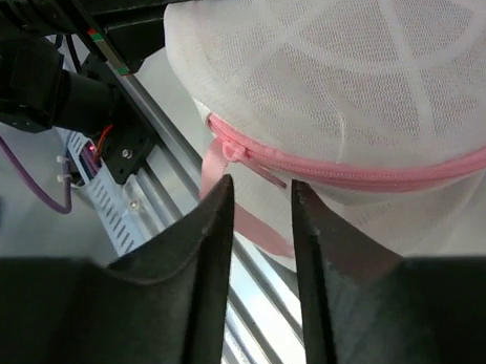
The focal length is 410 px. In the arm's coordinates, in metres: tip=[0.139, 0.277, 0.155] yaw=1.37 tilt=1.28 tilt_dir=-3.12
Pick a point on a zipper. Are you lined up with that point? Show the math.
Zipper: pixel (374, 179)
Going straight down, the gripper lands at: (391, 218)
Gap right in the image ≈ 0.040 m (measured parallel to the ground, though from here the point appears left of the landing spot)
Gap up in the image ≈ -0.001 m
Image right, in the arm's axes = (cos(yaw), sin(yaw)) = (cos(1.37), sin(1.37)) = (0.199, 0.980)
Image up, in the arm's axes = (-sin(yaw), cos(yaw)) = (-0.980, 0.199)
Move = gap right * image right + gap up * image up = 0.040 * (0.199, 0.980) + (-0.001) * (-0.980, 0.199) = (0.009, 0.039) m
Goal = tip + move = (0.139, 0.277) + (0.009, 0.039) = (0.148, 0.316) m
Distance to move = sqrt(0.009^2 + 0.039^2) = 0.040 m
Lined up (within 0.02 m)? 0.040 >= 0.02, so no
